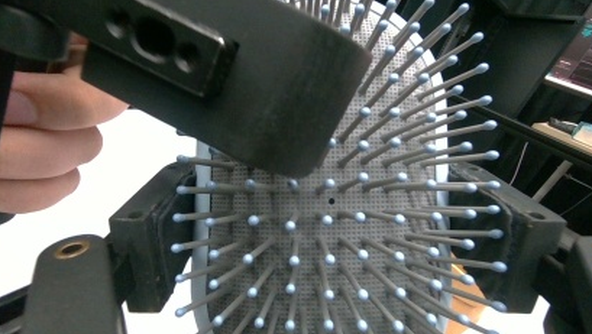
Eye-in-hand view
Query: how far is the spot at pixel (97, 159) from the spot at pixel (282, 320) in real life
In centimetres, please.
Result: 29
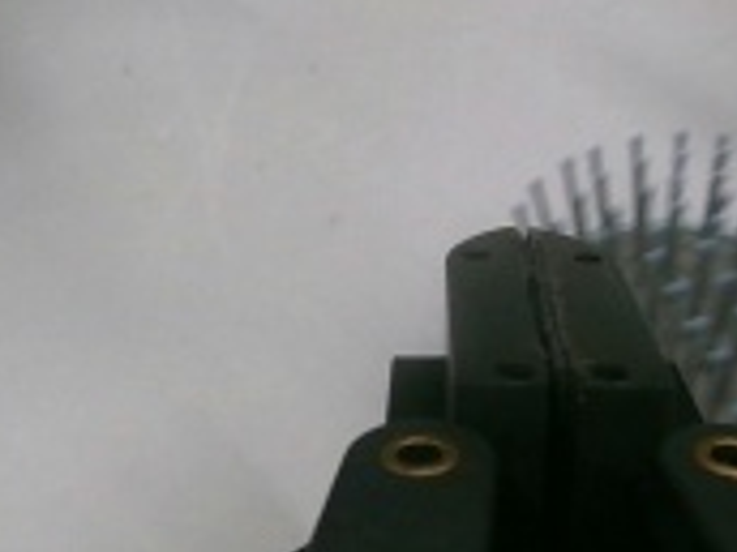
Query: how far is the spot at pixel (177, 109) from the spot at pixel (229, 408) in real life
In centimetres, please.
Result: 8
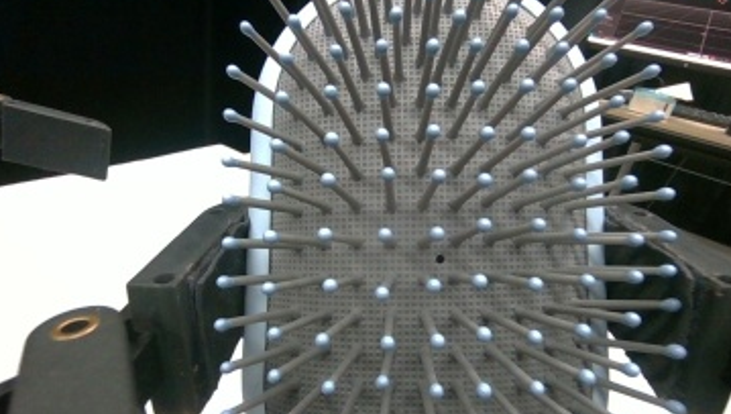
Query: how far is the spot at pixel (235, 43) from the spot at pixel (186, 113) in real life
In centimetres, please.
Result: 26
